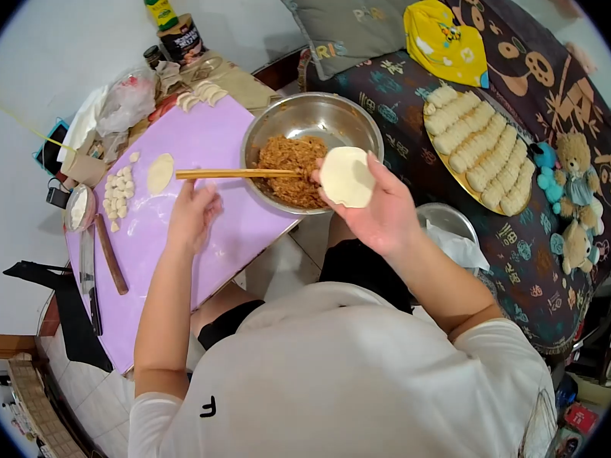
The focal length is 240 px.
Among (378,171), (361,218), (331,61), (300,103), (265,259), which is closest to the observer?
(378,171)

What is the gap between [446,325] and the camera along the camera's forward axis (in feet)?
0.960

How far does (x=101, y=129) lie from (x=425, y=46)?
3.560ft

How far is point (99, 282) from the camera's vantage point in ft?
1.404

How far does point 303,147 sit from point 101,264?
1.914ft

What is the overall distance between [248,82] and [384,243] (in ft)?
1.752

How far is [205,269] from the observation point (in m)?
0.422

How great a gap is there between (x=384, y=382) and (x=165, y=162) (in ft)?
1.922

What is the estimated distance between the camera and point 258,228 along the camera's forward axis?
1.416ft

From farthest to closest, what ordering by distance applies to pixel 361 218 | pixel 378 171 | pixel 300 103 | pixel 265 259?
1. pixel 265 259
2. pixel 300 103
3. pixel 361 218
4. pixel 378 171

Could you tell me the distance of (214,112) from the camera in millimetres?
512

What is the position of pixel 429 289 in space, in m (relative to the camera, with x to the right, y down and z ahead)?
(0.162, 0.079, 0.271)

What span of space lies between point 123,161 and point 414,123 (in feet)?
2.695

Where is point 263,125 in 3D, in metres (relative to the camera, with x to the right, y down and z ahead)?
(-0.080, -0.201, 0.421)

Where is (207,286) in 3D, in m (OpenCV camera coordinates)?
(-0.186, 0.110, 0.412)

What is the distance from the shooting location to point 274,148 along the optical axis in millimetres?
411

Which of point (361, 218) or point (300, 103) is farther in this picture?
point (300, 103)

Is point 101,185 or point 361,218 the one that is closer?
point 361,218

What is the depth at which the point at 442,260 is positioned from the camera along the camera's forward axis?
0.259 m

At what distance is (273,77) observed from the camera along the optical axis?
1.030m

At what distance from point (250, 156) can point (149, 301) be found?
0.994 ft

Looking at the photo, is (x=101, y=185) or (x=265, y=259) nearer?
(x=101, y=185)

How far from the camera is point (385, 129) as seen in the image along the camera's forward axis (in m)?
0.653
